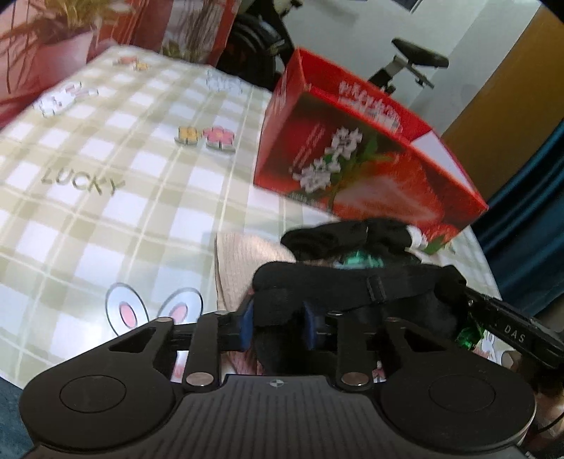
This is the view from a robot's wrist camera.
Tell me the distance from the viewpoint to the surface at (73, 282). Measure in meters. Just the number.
0.151
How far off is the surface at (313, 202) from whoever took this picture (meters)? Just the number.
0.307
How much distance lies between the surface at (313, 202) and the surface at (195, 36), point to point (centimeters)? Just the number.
76.3
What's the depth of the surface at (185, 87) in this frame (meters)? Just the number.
0.369
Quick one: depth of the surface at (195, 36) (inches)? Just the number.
25.1
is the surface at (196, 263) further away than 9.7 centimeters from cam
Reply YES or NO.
YES
